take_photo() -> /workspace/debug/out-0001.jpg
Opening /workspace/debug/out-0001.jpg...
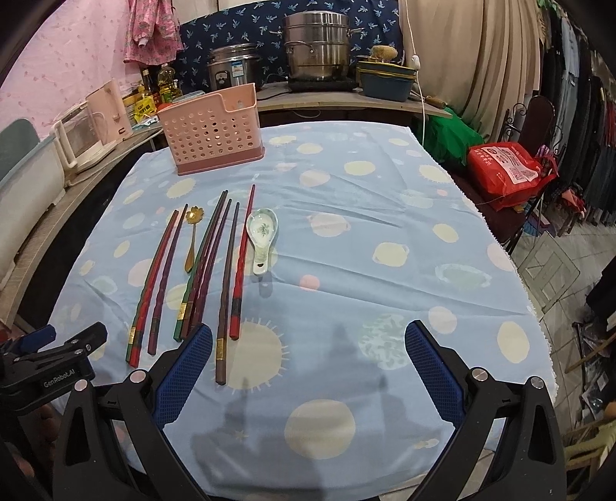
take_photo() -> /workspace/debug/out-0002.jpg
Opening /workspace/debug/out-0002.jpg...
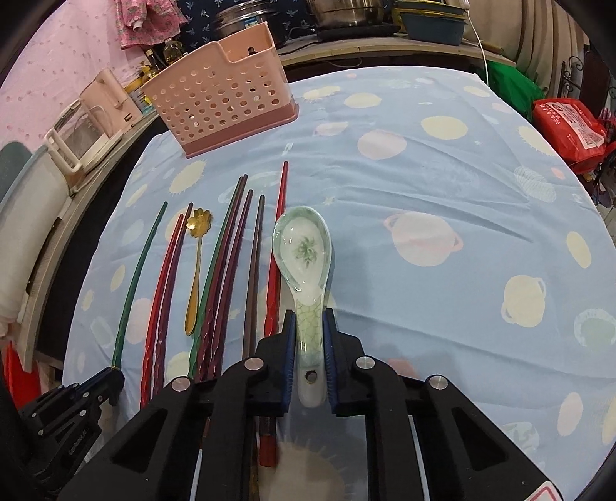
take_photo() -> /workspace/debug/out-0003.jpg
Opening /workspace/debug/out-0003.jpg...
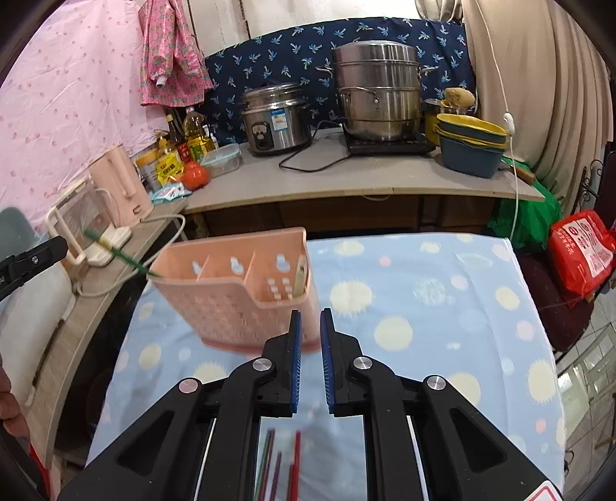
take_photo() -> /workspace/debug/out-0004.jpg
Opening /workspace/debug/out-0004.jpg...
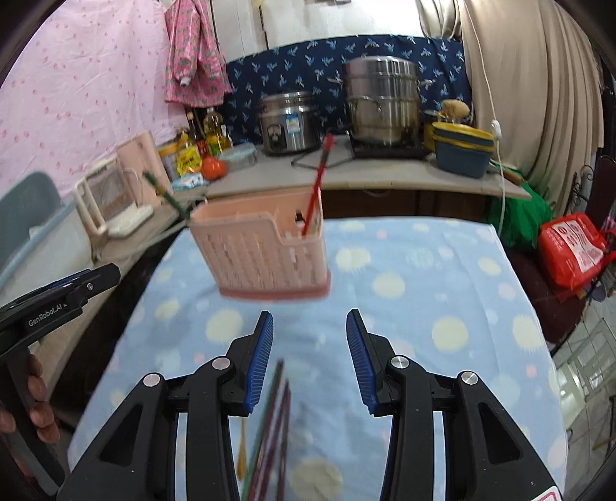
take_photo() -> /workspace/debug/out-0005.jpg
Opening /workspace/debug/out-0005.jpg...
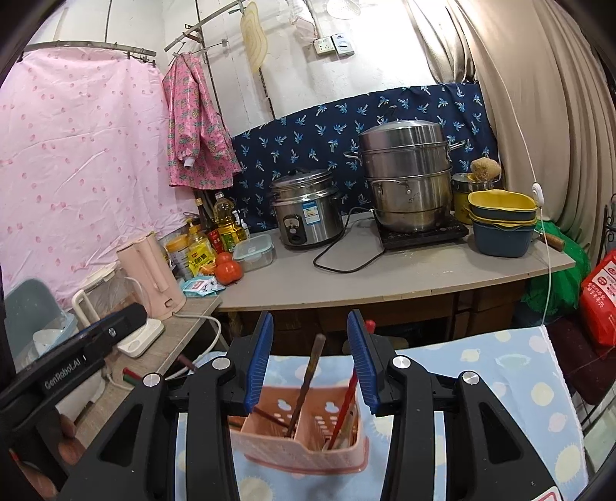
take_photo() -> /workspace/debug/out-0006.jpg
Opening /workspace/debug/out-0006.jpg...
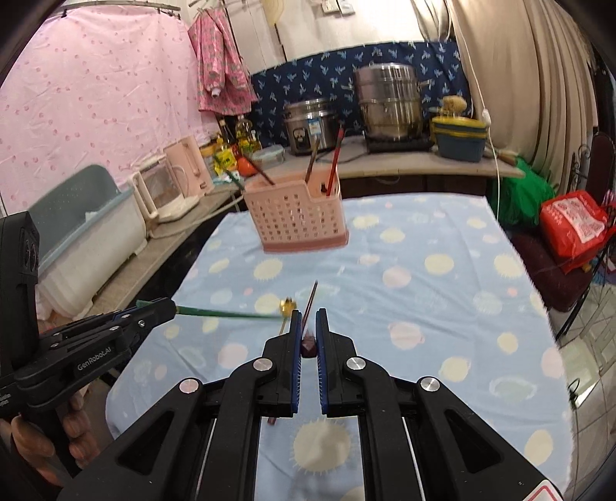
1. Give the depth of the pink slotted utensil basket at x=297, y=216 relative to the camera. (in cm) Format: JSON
{"result_cm": 44.6}
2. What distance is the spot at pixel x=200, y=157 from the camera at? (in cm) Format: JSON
{"result_cm": 71.8}
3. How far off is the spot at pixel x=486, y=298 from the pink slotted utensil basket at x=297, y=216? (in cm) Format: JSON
{"result_cm": 35.8}
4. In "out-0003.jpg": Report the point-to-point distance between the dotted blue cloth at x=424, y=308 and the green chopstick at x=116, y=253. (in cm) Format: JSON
{"result_cm": 38.2}
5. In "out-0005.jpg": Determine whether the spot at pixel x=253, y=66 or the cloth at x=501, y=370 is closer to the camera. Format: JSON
{"result": "cloth at x=501, y=370"}
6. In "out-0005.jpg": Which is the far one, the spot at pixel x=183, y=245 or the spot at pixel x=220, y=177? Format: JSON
{"result": "spot at pixel x=220, y=177"}
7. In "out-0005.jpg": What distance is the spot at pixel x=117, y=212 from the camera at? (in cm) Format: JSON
{"result_cm": 65.9}
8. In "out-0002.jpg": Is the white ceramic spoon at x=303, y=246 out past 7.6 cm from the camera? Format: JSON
{"result": true}
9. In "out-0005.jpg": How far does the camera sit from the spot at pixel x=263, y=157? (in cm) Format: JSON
{"result_cm": 102.0}
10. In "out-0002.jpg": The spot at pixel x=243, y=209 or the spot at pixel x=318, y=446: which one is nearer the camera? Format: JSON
{"result": "spot at pixel x=318, y=446"}
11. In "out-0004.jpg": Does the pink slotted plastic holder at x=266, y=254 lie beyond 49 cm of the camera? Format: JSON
{"result": false}
